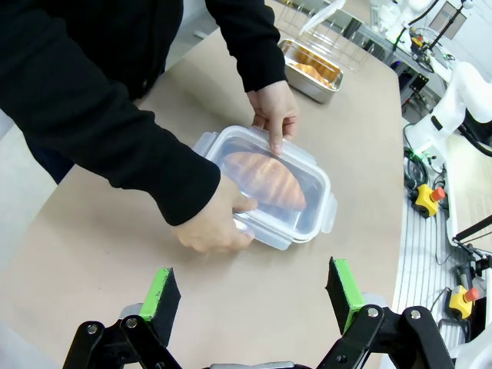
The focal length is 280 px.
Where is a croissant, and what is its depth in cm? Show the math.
Position in the image: (264, 177)
Edge pixels: (223, 166), (301, 191)
Size in pixels = sqrt((301 - 223)^2 + (191 - 166)^2) = 82 px
Real size: about 12.8 cm
Distance = focal length * real size / size in pixels = 280 * 12.8 / 82 = 43.7 cm
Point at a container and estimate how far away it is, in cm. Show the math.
Position in the image: (289, 215)
Edge pixels: (240, 127), (305, 241)
Size in pixels = sqrt((305 - 240)^2 + (241 - 127)^2) = 131 px
Real size: about 20.1 cm
Distance = focal length * real size / size in pixels = 280 * 20.1 / 131 = 43.0 cm
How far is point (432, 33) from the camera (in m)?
1.92
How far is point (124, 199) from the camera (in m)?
0.39
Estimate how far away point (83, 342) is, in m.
0.08
